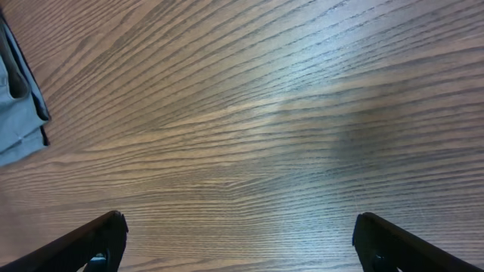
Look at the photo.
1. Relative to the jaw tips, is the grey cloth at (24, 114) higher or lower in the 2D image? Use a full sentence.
The grey cloth at (24, 114) is higher in the 2D image.
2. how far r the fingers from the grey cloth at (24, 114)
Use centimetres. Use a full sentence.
The grey cloth at (24, 114) sits 40.4 centimeters from the gripper's fingertips.
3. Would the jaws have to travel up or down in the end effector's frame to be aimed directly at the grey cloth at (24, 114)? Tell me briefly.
Go down.
